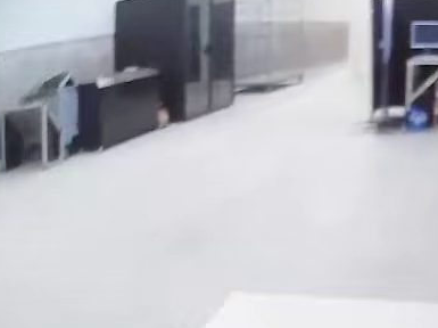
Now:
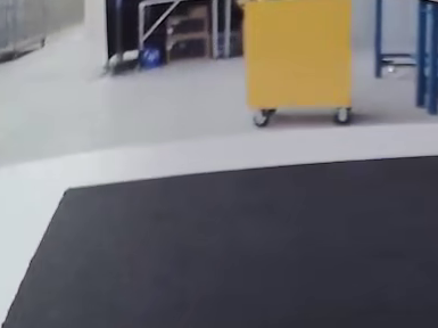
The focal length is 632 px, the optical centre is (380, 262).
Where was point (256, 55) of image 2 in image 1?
out of view
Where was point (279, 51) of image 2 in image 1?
out of view
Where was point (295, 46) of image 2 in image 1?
out of view
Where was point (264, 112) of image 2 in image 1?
out of view
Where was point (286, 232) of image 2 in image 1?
out of view
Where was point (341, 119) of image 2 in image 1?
out of view
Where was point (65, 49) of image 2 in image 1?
[325, 91]
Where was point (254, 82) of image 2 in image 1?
out of view
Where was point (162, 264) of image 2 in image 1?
out of view
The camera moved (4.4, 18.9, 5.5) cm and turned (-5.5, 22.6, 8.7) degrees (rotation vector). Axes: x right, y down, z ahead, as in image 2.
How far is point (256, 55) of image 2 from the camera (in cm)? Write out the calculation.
In image 1: out of view, so can't triangulate
Estimated depth ≈ 382.5 cm
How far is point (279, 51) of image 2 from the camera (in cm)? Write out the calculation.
In image 1: out of view, so can't triangulate
Estimated depth ≈ 383.0 cm
